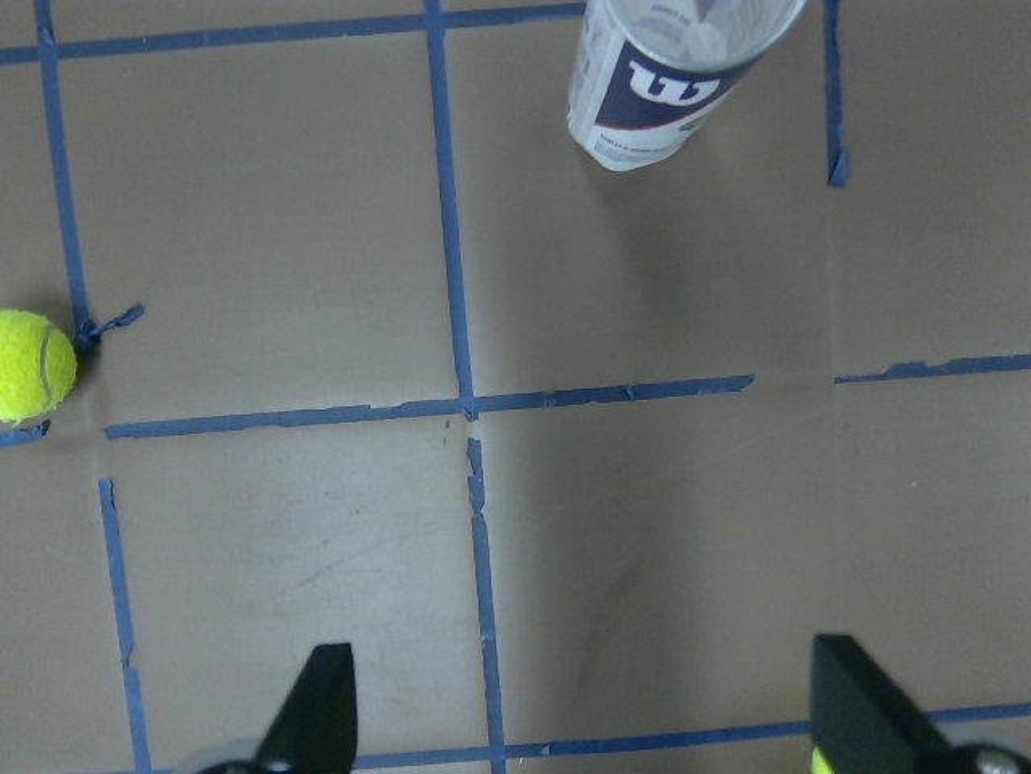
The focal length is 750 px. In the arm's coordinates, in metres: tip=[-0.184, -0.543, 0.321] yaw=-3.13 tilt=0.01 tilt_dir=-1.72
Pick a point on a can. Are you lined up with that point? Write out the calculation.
Can: pixel (661, 63)
Where the gripper would land: (538, 431)
Error right in the image ≈ 0.041 m
Error up in the image ≈ 0.166 m
Image right, in the arm's axes = (cos(yaw), sin(yaw)) = (cos(-3.13), sin(-3.13)) = (-1.000, -0.012)
Image up, in the arm's axes = (-sin(yaw), cos(yaw)) = (0.012, -1.000)
Move = error right × image right + error up × image up = 0.041 × (-1.000, -0.012) + 0.166 × (0.012, -1.000) = (-0.039, -0.166) m
Goal = tip + move = (-0.184, -0.543) + (-0.039, -0.166) = (-0.223, -0.709) m
Length of the move = √((-0.039)² + (-0.166)²) = 0.171 m
Lined up (within 0.02 m)? 0.171 ≥ 0.02, so no
